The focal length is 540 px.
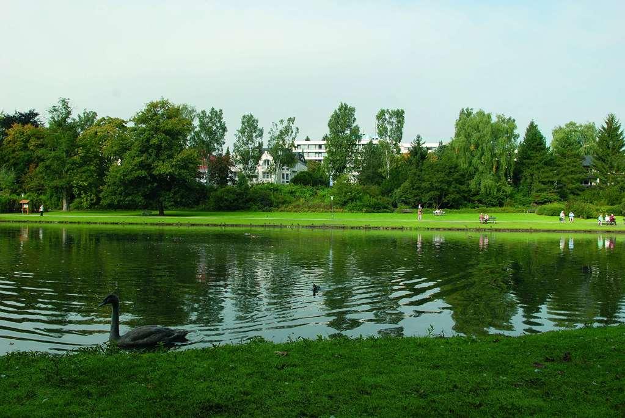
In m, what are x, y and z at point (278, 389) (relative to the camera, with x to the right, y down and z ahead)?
(-0.48, 2.54, 7.54)

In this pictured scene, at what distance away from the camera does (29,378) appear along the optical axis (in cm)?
789

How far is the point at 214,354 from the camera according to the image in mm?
9453

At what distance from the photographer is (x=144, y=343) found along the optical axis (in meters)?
11.2

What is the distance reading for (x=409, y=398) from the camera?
7121 mm

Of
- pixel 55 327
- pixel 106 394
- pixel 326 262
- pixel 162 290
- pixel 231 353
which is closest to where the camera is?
pixel 106 394

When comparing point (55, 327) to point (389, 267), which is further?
point (389, 267)

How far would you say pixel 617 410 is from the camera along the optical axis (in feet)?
22.1

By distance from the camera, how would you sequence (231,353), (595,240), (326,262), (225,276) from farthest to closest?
(595,240)
(326,262)
(225,276)
(231,353)

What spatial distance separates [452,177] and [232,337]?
2793 inches

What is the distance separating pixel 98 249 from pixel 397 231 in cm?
2817

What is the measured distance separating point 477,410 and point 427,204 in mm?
74360

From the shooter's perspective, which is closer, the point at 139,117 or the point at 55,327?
the point at 55,327

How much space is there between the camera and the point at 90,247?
104 feet

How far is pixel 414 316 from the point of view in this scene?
48.7ft

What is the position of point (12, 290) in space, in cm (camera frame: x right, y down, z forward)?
(-989, 268, 1767)

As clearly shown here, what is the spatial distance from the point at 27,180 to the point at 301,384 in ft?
274

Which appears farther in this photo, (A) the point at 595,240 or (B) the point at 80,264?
(A) the point at 595,240

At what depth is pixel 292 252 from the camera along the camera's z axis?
30906 millimetres

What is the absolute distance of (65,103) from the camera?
7900 centimetres

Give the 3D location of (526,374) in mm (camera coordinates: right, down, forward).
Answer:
(3283, 2542, 8227)

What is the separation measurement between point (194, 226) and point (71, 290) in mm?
35723

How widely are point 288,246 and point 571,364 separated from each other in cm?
2637
